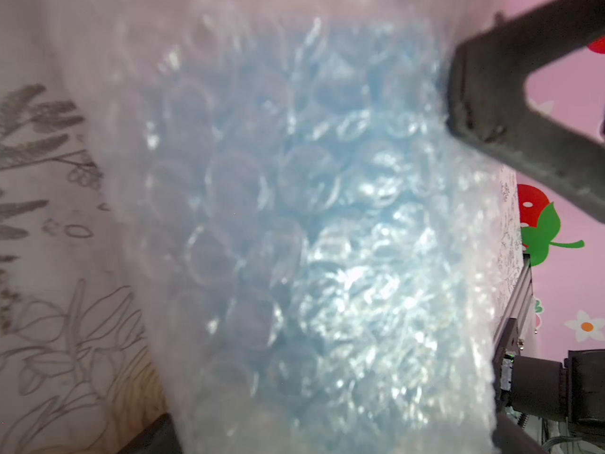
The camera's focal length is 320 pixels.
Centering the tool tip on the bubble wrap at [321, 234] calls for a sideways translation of 3 mm left.
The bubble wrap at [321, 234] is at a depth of 57 mm.
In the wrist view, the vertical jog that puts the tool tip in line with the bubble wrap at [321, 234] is 63 mm up.
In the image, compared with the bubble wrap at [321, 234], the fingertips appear lower.
